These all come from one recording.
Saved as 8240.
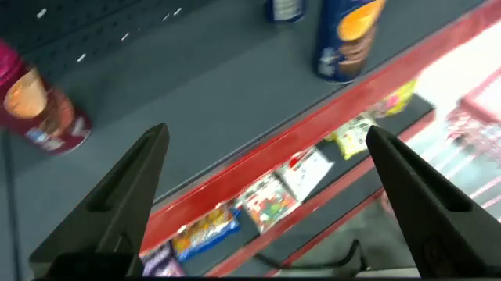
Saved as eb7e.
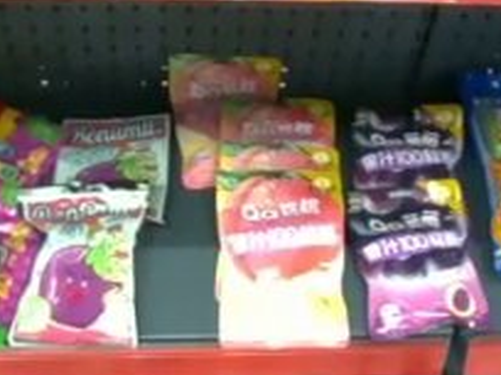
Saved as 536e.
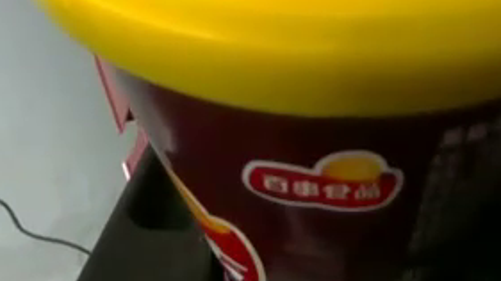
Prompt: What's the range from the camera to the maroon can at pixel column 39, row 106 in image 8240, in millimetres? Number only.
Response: 271

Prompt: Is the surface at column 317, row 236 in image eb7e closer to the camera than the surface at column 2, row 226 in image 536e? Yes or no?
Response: Yes.

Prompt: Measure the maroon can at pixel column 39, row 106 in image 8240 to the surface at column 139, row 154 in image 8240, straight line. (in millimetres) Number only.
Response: 255

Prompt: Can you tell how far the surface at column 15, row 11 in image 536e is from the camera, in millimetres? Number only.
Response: 1392

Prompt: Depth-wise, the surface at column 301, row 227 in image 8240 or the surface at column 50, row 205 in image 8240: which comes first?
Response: surface at column 50, row 205 in image 8240

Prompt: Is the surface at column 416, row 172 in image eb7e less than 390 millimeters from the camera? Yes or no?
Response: No.

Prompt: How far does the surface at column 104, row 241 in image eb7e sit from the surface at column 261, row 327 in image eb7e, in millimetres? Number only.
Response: 156

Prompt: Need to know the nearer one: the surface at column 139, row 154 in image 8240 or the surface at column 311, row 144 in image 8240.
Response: surface at column 139, row 154 in image 8240

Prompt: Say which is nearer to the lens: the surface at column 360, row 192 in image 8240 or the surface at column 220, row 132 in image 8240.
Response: surface at column 220, row 132 in image 8240

